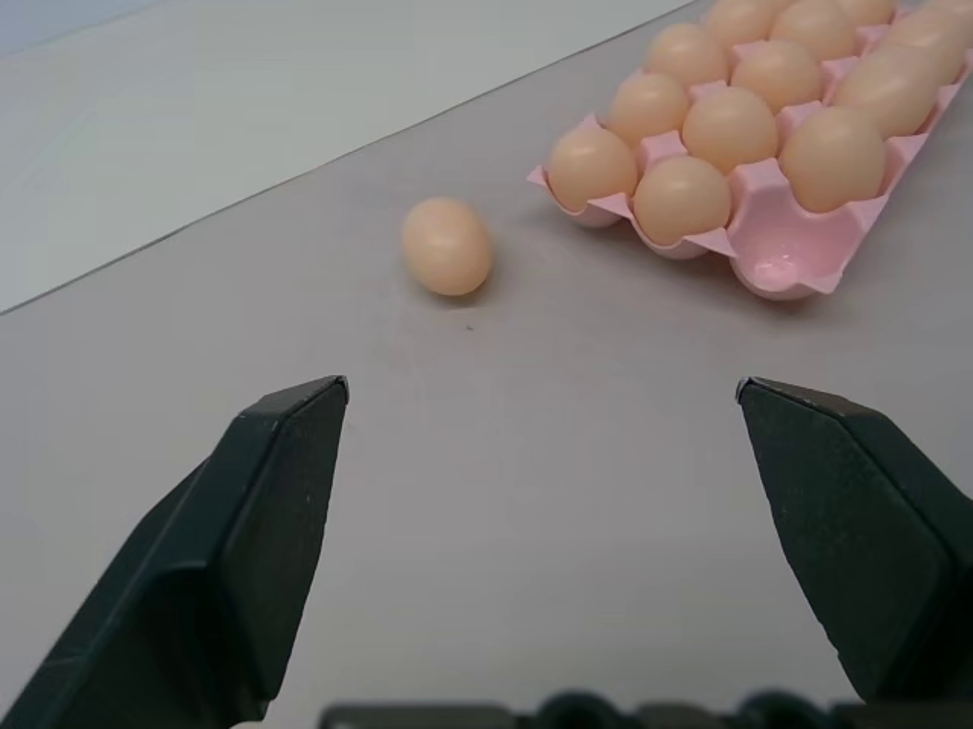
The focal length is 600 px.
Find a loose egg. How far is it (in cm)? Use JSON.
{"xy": [447, 245], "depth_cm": 24.9}
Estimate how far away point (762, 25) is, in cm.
30.4
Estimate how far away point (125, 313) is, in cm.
28.9
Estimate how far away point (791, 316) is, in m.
0.24
